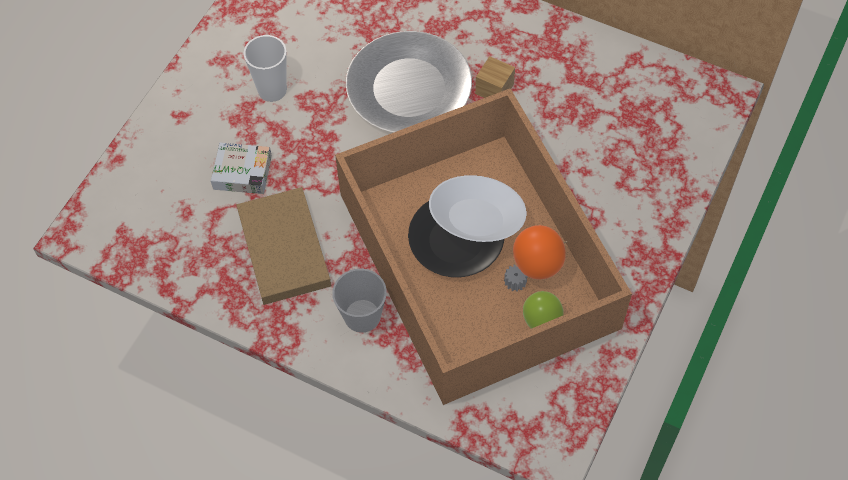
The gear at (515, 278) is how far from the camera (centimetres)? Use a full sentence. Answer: The distance between the camera and the gear at (515, 278) comes out to 198 cm.
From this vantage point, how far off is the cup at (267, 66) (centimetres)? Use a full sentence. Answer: The z-distance from the camera to the cup at (267, 66) is 217 cm.
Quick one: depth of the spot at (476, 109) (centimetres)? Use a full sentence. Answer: Relative to the camera, the spot at (476, 109) sits at a depth of 203 cm.
